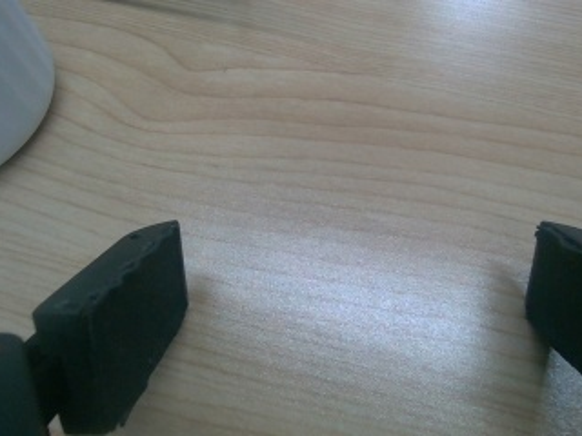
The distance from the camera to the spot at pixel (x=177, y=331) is 9.1 centimetres.
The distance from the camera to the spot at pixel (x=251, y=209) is 11.5 centimetres.
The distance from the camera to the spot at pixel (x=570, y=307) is 7.1 centimetres.
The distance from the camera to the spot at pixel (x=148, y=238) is 7.7 centimetres.
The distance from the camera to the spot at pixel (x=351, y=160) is 12.0 centimetres.
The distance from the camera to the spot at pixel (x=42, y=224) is 11.7 centimetres.
